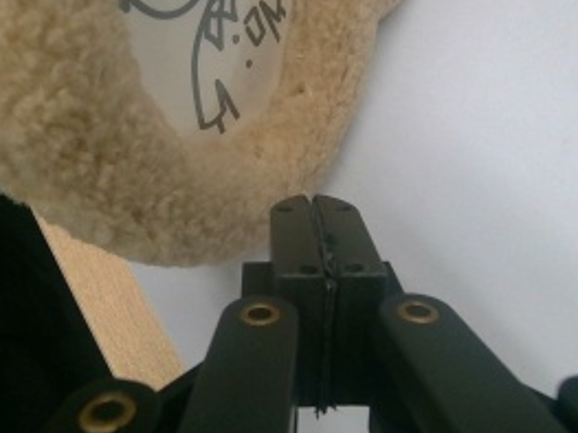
Where along the depth axis is the spot at pixel 374,97, counting from the camera? (Unit: cm) No need to be exact. Leave out the unit.

17

Where along the depth axis is the spot at pixel 315,343, counting from the camera? (Unit: cm) No need to be exact. Leave out the unit.

8

Where along the depth axis is the spot at pixel 135,183, counting from the camera? (Unit: cm) No need to be exact. Leave out the unit.

8

